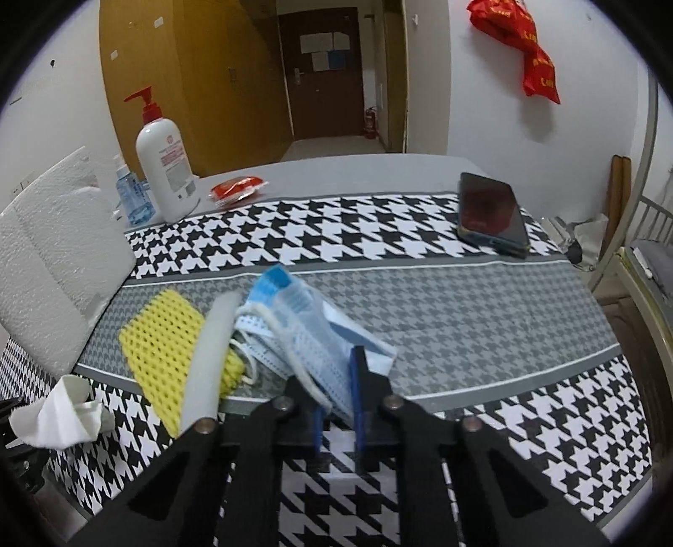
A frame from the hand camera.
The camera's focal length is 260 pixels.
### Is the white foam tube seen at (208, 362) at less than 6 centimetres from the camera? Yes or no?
no

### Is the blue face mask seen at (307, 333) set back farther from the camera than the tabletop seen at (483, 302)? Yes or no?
no

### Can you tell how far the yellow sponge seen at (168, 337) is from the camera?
0.153 metres

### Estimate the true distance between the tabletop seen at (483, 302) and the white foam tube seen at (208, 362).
0.185 metres

